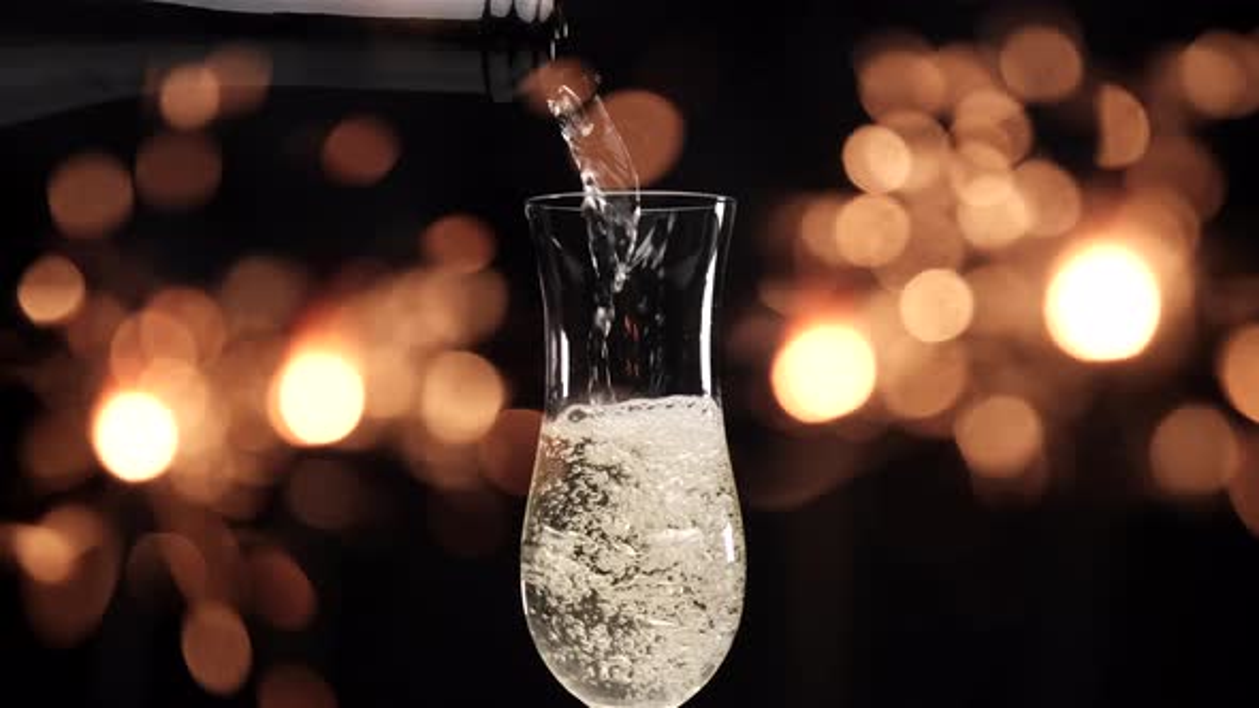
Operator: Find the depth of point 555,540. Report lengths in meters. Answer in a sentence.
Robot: It's roughly 0.651 m from the lens.
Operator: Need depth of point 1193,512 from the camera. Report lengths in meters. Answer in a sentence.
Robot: Its depth is about 0.932 m.
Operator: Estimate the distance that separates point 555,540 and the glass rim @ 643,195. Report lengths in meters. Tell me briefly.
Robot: Just about 0.101 m.
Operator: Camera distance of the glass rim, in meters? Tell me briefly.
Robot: Approximately 0.672 m.
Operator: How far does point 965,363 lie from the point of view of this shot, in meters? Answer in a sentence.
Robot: I'd estimate 0.942 m.
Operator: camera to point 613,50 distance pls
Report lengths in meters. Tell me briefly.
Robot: 0.901 m, roughly.
